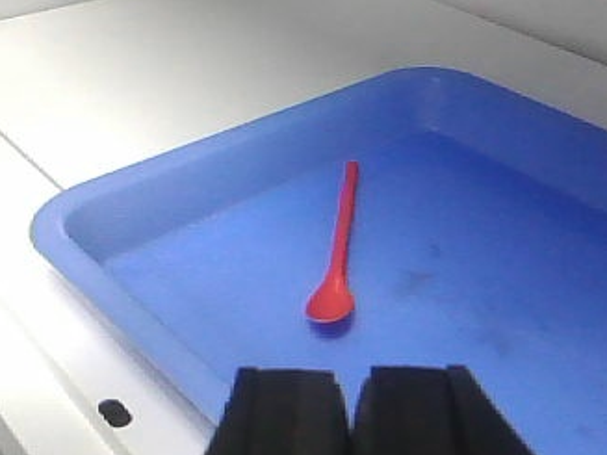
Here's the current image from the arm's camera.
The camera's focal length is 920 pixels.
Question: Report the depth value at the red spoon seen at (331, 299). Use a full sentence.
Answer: The red spoon seen at (331, 299) appears at a camera distance of 380 millimetres.

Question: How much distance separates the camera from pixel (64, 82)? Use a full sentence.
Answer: Pixel (64, 82) has a depth from the camera of 578 millimetres.

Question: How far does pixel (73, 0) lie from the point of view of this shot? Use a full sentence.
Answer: The range from the camera to pixel (73, 0) is 695 millimetres.

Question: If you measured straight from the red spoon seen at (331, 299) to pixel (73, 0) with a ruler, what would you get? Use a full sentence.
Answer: The red spoon seen at (331, 299) and pixel (73, 0) sit about 416 millimetres from each other.

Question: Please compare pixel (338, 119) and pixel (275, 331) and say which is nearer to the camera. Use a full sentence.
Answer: Comparing how far pixel (338, 119) and pixel (275, 331) are from the camera, the nearer is pixel (275, 331).

